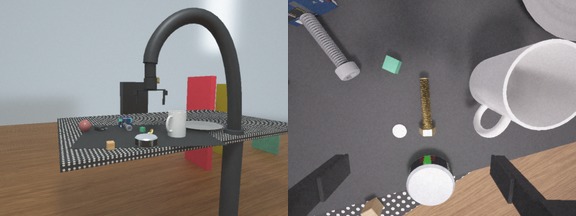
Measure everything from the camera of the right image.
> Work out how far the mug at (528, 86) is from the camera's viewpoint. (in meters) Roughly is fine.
0.20 meters
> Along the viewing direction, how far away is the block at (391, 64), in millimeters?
205 millimeters
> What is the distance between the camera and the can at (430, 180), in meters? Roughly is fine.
0.23 meters
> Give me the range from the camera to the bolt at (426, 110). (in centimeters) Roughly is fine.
22 centimeters
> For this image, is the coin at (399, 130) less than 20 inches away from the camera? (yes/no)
Yes
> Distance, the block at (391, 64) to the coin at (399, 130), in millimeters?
114 millimeters
